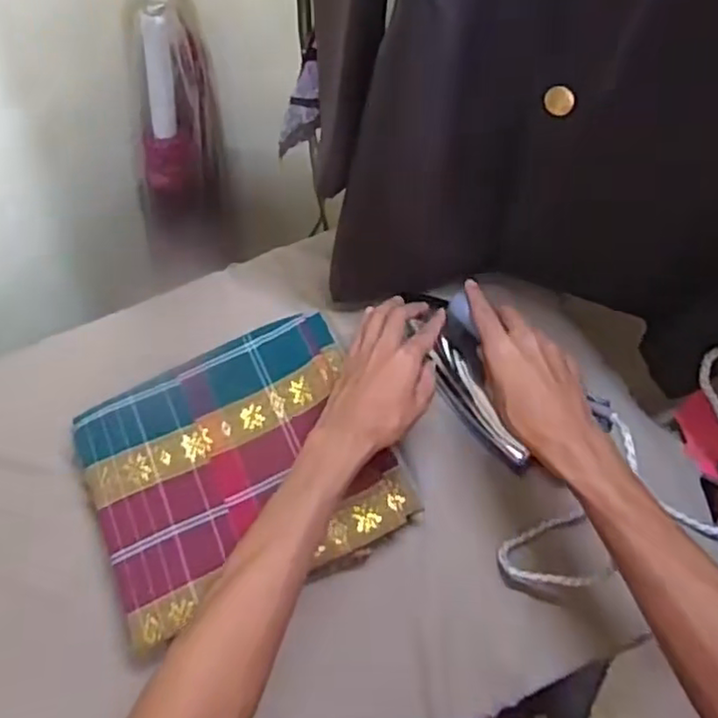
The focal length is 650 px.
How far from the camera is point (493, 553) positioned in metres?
0.612

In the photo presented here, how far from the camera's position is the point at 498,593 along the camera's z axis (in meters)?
0.601

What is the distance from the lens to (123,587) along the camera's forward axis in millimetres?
570

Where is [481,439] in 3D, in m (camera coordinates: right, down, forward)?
(0.113, 0.070, 0.650)

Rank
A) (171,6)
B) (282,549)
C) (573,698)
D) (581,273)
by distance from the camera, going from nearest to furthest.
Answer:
(282,549) → (581,273) → (171,6) → (573,698)

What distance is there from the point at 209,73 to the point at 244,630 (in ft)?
2.287

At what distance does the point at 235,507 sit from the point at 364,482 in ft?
0.378

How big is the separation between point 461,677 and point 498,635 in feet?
0.147

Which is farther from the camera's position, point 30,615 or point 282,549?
point 30,615

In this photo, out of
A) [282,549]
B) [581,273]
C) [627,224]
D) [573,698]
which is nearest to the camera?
[282,549]

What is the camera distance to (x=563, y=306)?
706mm

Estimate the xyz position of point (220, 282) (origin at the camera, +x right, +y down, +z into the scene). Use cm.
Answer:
(-15.6, -8.9, 71.1)

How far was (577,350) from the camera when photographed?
26.90 inches

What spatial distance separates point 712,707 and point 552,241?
32.8 cm

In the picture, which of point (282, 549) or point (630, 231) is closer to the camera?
point (282, 549)

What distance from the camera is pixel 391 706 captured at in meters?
0.564

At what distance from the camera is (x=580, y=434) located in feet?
1.639

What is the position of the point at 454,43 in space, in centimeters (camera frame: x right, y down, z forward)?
(5.9, -19.9, 38.8)

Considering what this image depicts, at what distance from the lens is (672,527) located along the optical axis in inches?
18.49

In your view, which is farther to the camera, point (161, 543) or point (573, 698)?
point (573, 698)

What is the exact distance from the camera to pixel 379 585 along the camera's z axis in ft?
1.936

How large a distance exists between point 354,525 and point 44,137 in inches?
23.52

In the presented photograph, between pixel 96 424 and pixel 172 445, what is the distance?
7.6 cm
